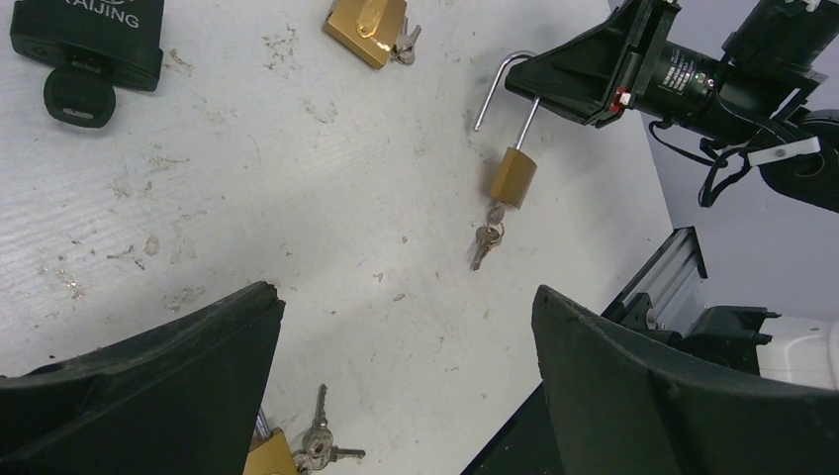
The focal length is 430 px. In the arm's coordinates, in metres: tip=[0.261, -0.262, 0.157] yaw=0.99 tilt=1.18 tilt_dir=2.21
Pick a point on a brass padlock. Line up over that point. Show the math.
Brass padlock: at (362, 24)
Spot straight below the gripper: (259, 300)
Offset right in the image ≈ 0.052 m
Offset up in the image ≈ 0.198 m
Image right, in the arm's axes = (cos(yaw), sin(yaw)) = (cos(0.99), sin(0.99)) = (0.549, 0.836)
Image up, in the arm's axes = (-sin(yaw), cos(yaw)) = (-0.836, 0.549)
Move = offset right × image right + offset up × image up = 0.052 × (0.549, 0.836) + 0.198 × (-0.836, 0.549) = (-0.137, 0.152) m
New position = tip + move = (0.261, -0.262) + (-0.137, 0.152) = (0.124, -0.110) m
Length of the move = √((-0.137)² + 0.152²) = 0.205 m
Lined up before the move (within 0.02 m)? 0.205 ≥ 0.02, so no
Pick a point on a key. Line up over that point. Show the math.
Key: at (488, 235)
Spot straight below the gripper: (259, 300)
Offset right in the image ≈ 0.200 m
Offset up in the image ≈ 0.065 m
Image right, in the arm's axes = (cos(yaw), sin(yaw)) = (cos(0.99), sin(0.99)) = (0.549, 0.836)
Image up, in the arm's axes = (-sin(yaw), cos(yaw)) = (-0.836, 0.549)
Move = offset right × image right + offset up × image up = 0.200 × (0.549, 0.836) + 0.065 × (-0.836, 0.549) = (0.055, 0.203) m
New position = tip + move = (0.261, -0.262) + (0.055, 0.203) = (0.316, -0.059) m
Length of the move = √(0.055² + 0.203²) = 0.210 m
Lined up before the move (within 0.02 m)? 0.210 ≥ 0.02, so no
